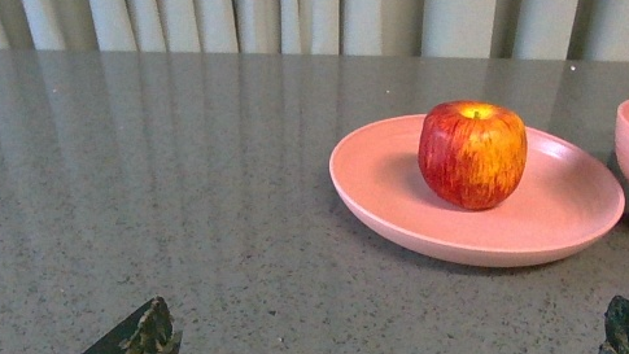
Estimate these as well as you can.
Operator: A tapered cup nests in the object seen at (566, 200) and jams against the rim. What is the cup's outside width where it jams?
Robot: Approx. 18.1 centimeters
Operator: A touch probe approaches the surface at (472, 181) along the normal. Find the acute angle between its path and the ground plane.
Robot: Approx. 11 deg
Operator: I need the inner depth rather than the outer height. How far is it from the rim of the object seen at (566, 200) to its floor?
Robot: Approx. 2.4 centimeters
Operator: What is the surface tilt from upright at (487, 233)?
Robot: Approx. 88 deg
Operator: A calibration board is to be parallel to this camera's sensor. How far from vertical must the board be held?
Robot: Approx. 27 deg
